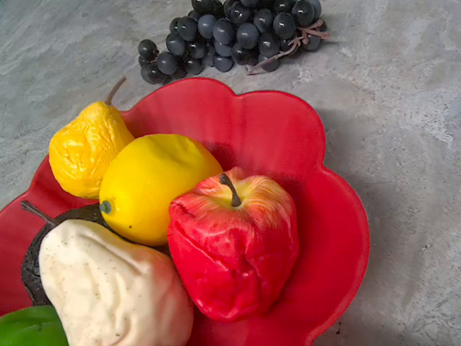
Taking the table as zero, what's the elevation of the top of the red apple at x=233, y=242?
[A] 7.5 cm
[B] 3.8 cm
A
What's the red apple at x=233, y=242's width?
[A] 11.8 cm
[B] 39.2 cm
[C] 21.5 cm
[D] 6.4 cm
D
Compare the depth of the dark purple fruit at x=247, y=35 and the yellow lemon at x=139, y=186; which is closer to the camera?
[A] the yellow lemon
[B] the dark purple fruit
A
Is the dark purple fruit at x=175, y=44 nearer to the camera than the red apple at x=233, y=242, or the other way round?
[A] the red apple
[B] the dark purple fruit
A
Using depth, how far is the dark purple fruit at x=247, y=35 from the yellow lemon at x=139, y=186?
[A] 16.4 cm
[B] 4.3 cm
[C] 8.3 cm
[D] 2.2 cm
A
